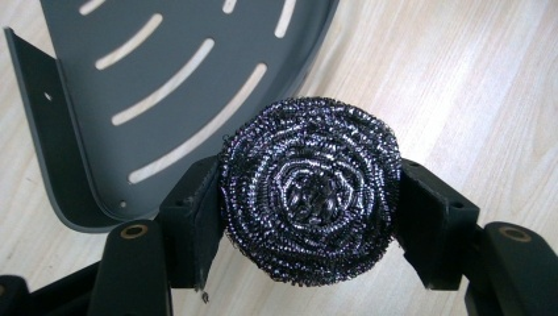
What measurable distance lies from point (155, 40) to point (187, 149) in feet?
0.262

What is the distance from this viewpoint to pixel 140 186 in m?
0.185

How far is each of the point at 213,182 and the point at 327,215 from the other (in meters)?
0.035

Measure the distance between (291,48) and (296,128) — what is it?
0.434 ft

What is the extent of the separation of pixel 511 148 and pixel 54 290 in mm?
250

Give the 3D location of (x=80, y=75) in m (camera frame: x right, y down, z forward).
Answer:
(-0.135, -0.056, 0.192)

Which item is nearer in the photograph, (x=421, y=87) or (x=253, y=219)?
(x=253, y=219)

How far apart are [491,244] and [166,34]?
21.1cm

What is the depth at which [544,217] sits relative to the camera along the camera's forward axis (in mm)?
191

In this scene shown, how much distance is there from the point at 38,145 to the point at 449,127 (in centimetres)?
24.9

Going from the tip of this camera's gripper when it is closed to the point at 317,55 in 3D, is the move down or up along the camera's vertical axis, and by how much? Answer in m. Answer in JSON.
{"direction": "up", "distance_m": 0.078}

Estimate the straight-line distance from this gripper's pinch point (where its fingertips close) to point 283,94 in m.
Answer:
0.094

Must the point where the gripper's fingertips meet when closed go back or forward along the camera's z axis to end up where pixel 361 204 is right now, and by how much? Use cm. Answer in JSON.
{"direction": "back", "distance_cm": 3.0}

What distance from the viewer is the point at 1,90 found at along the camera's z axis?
7.51 inches

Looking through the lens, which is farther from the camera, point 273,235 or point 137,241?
point 273,235

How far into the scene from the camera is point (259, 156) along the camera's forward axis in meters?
0.084

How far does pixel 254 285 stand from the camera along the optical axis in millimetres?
182

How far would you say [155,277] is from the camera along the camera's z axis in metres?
0.053

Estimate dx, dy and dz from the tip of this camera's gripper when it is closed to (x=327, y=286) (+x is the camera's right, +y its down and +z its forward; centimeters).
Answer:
(2.1, 7.5, 6.9)

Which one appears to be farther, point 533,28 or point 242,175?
point 533,28

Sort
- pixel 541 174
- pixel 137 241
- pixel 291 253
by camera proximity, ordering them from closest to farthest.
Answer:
pixel 137 241 < pixel 291 253 < pixel 541 174

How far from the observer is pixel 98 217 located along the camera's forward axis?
0.543 ft

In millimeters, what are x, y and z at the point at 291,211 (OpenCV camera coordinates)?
(4, 15, 83)

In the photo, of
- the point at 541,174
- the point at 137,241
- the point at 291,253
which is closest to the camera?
the point at 137,241

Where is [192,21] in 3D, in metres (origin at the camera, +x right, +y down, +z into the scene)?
(-0.060, -0.095, 0.198)

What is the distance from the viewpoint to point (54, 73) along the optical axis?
184mm

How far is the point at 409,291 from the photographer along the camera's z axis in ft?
0.603
